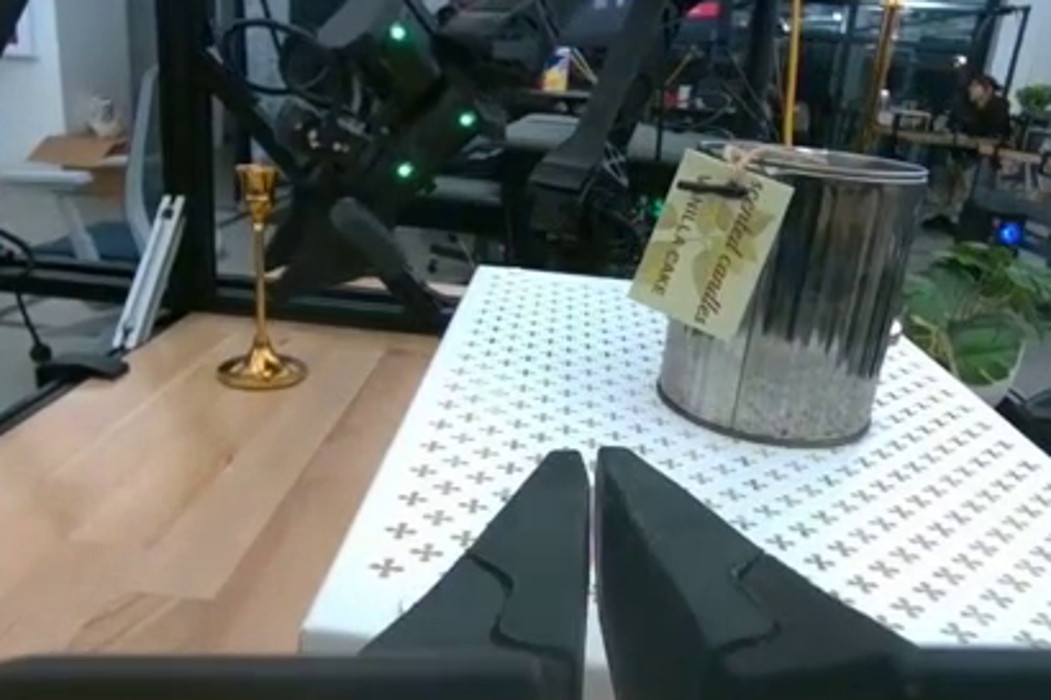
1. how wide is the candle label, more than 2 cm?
Yes.
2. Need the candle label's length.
5.0 cm.
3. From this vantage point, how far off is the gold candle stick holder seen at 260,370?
64.4 cm.
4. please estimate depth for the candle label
25.6 cm.
